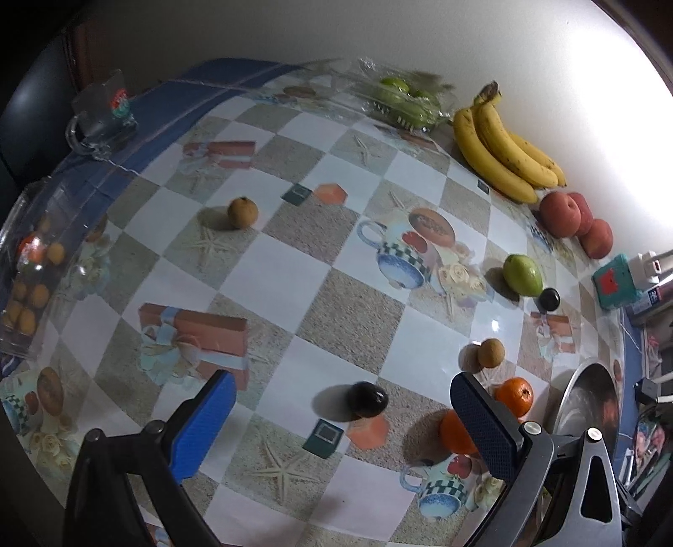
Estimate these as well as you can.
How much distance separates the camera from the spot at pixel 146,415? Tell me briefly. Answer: The distance from the camera to the spot at pixel 146,415 is 0.134 meters.
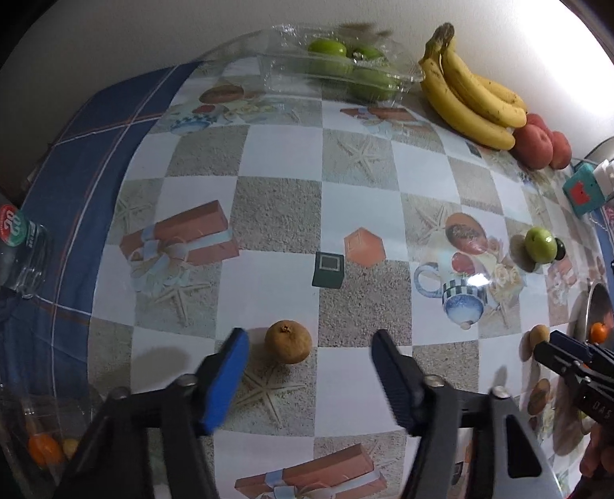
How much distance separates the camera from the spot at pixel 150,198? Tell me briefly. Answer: The distance from the camera to the spot at pixel 150,198 is 0.175 meters.
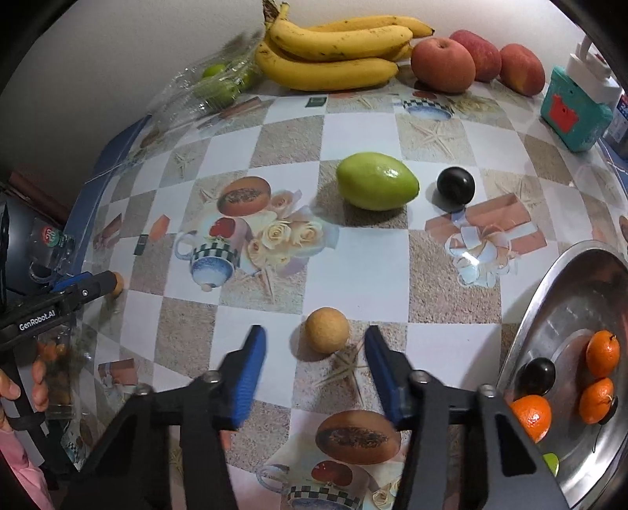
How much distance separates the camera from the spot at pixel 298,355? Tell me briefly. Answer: The distance from the camera to the spot at pixel 298,355 is 0.147 meters.
